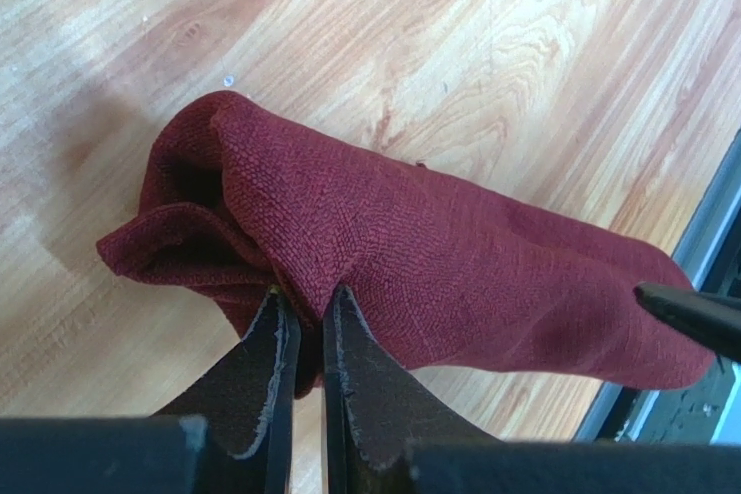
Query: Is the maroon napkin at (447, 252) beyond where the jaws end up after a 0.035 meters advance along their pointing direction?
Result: no
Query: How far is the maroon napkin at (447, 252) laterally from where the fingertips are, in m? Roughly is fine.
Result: 0.03 meters to the right
